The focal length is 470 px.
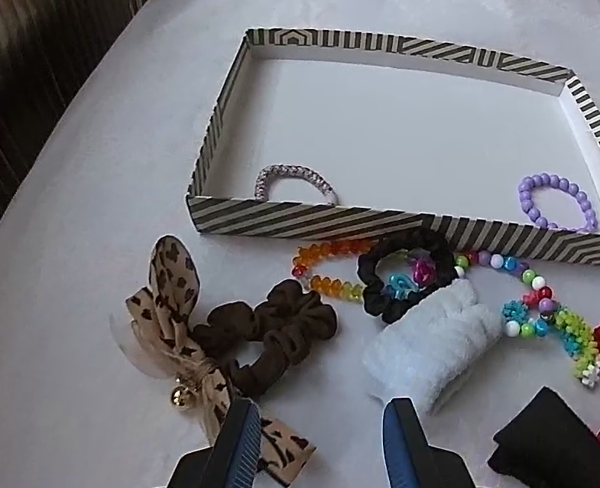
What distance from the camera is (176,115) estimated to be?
1.272 ft

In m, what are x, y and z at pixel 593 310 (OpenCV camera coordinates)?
(0.200, 0.042, 0.274)

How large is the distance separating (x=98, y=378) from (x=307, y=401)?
123 mm

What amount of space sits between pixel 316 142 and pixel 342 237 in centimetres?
9.9

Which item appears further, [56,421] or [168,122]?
[168,122]

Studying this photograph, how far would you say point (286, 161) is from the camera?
1.146 ft

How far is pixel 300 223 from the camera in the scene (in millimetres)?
291

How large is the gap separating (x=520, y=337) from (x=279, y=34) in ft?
1.107

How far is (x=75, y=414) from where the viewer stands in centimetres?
23.6

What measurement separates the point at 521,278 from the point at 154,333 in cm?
23.3

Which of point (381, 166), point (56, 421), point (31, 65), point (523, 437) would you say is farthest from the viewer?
point (31, 65)

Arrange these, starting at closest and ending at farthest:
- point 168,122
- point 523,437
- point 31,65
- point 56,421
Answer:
point 523,437, point 56,421, point 168,122, point 31,65

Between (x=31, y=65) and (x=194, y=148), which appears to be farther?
(x=31, y=65)

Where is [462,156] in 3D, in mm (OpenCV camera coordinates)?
(128, -72, 356)

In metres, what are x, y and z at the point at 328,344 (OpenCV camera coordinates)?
(0.016, 0.057, 0.262)

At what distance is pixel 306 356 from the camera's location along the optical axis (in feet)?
0.777

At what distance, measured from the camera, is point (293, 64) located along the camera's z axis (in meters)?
0.432

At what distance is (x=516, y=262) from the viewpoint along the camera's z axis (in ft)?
0.936

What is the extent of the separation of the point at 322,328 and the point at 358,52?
0.290m

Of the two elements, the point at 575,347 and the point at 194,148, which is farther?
the point at 194,148

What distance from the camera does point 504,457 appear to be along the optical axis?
0.207 m

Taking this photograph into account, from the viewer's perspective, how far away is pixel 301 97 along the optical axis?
1.305 ft

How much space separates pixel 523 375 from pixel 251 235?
192 millimetres
